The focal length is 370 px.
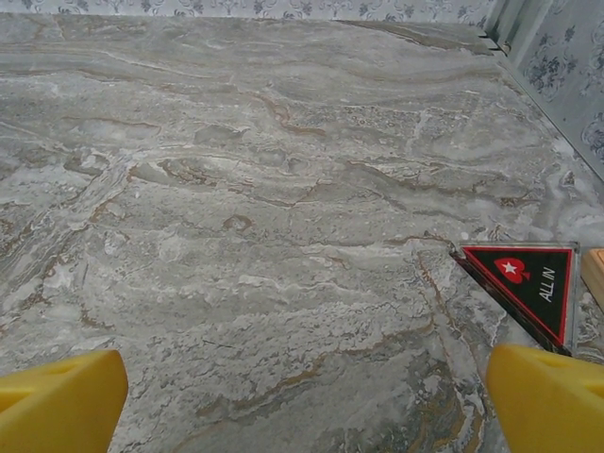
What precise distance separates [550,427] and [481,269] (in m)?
0.115

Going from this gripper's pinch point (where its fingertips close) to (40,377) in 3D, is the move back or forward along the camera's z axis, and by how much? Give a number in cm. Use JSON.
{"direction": "back", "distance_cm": 1.8}

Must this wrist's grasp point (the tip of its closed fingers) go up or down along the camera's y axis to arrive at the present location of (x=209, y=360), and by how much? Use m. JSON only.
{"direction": "down", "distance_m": 0.020}

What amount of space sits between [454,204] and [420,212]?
2.3 centimetres

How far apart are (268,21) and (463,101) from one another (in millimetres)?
204

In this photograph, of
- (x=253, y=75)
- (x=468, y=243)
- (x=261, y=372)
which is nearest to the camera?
(x=261, y=372)

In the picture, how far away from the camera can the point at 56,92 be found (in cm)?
26.5

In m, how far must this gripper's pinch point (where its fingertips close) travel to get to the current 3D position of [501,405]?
0.048

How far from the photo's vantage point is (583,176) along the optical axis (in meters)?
0.240

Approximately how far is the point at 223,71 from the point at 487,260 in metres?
0.241

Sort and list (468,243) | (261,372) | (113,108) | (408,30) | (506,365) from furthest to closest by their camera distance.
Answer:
(408,30)
(113,108)
(468,243)
(261,372)
(506,365)

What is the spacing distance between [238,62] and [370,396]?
27.2 centimetres

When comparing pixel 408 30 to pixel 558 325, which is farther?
pixel 408 30

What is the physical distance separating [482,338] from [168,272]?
0.489 feet

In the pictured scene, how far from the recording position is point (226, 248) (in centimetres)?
18.8

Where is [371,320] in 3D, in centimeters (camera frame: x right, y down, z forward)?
(3.1, 4.3, 16.7)

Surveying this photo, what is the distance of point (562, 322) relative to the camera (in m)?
0.163

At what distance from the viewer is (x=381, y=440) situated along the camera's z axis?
137 millimetres

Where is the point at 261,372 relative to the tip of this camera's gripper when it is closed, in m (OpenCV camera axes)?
(-0.018, 0.024, 0.057)

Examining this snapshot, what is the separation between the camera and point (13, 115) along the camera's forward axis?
24.5 centimetres

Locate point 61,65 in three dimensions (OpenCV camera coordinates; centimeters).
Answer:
(-19.1, -12.8, 28.9)

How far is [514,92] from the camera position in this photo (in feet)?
0.996

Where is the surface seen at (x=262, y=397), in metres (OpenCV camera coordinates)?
(-0.016, 0.067, 0.144)

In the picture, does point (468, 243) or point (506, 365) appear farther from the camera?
point (468, 243)

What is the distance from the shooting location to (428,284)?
0.181 m

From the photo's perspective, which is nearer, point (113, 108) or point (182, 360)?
point (182, 360)

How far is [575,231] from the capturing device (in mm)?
208
